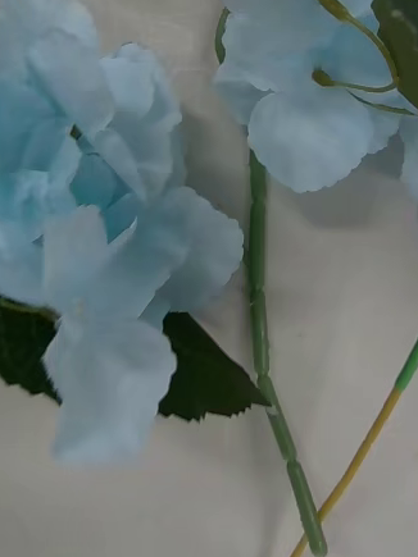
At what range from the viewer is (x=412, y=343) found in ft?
0.631

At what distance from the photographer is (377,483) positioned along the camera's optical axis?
19.6 centimetres

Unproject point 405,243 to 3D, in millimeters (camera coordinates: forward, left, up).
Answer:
(191, -74, 13)

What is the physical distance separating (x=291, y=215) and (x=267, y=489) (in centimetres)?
10.8

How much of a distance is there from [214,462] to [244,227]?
0.095 meters

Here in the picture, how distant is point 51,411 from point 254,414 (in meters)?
0.085

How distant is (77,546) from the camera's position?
213mm

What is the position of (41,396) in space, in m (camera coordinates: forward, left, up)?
(0.212, 0.070, -0.049)

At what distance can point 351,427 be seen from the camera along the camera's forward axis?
0.196m

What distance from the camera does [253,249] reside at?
0.644ft

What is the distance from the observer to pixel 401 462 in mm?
195

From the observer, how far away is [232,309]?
200 mm

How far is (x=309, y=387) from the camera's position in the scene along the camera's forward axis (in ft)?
0.649

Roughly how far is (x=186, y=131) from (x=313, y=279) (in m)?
0.077

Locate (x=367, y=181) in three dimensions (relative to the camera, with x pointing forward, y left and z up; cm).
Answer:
(19.1, -6.0, 3.7)

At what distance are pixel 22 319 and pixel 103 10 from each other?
0.436 feet

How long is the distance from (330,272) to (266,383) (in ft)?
0.163

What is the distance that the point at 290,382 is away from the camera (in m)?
0.199
